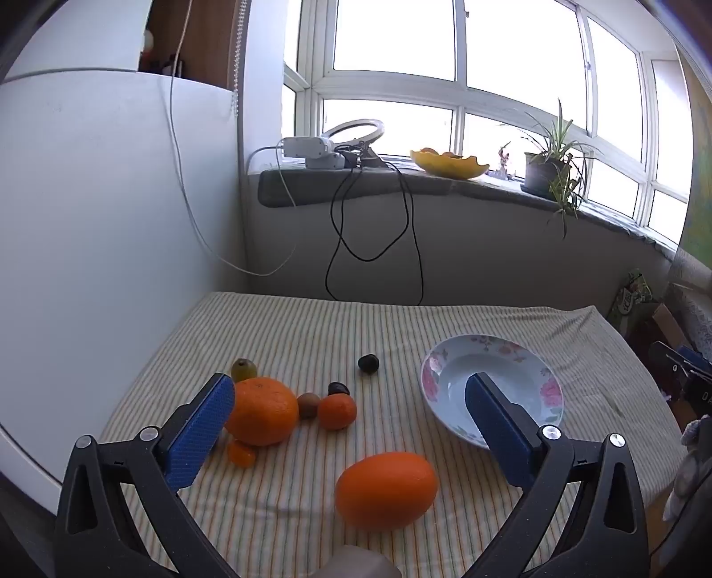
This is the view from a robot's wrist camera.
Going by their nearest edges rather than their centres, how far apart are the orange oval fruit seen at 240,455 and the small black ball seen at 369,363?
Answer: 15.7 cm
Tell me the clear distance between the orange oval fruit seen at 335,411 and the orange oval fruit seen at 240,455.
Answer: 7.0 cm
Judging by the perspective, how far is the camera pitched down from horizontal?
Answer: 30°
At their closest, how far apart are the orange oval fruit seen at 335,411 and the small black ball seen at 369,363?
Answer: 6.5 cm
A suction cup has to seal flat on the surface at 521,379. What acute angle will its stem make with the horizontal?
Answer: 58°
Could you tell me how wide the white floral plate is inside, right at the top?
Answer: 16.2 cm
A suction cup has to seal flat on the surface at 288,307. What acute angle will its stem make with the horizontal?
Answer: 90°
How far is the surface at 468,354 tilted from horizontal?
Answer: 28°
